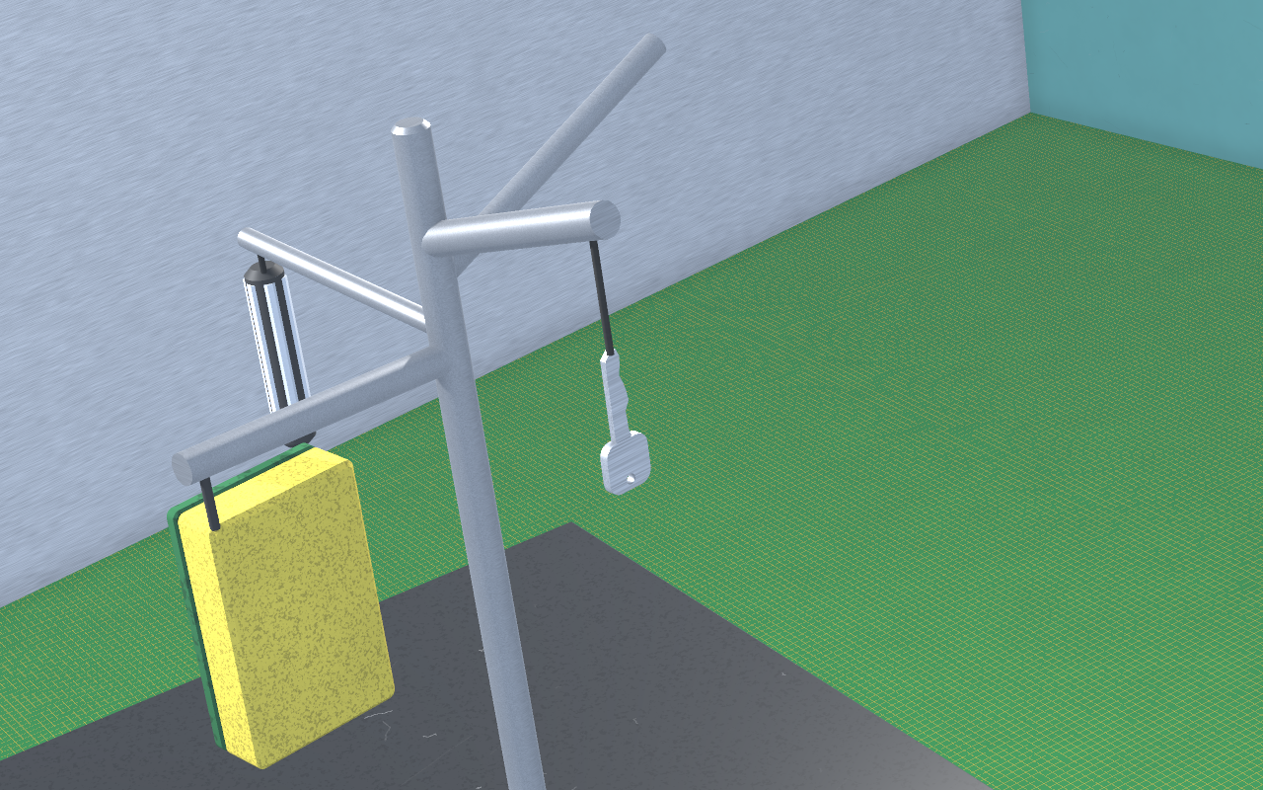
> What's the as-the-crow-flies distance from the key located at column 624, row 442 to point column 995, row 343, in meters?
2.9 metres
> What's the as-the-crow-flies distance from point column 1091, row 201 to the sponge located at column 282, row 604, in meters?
3.3 metres
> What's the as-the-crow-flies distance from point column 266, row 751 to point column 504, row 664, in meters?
0.1 metres
